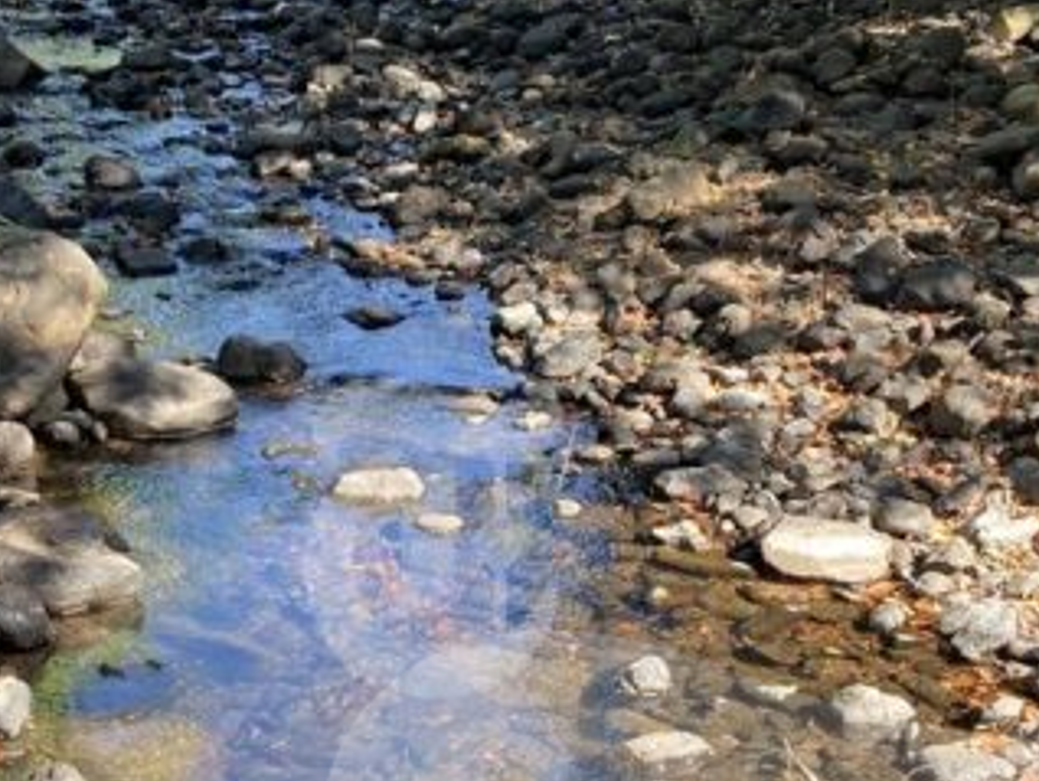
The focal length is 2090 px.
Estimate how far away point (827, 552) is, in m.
5.379
